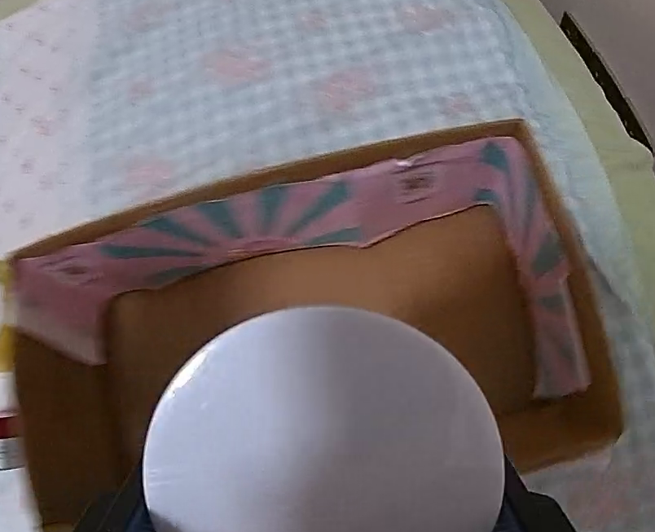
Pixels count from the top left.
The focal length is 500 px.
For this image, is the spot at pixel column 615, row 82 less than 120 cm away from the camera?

yes

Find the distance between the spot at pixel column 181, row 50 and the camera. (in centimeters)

around 41.7 cm

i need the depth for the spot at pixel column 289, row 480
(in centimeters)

around 8.0 cm

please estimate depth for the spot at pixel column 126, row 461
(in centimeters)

around 30.7 cm

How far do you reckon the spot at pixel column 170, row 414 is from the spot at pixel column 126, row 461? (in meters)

around 0.273 m

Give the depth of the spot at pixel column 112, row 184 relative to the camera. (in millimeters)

around 383 mm

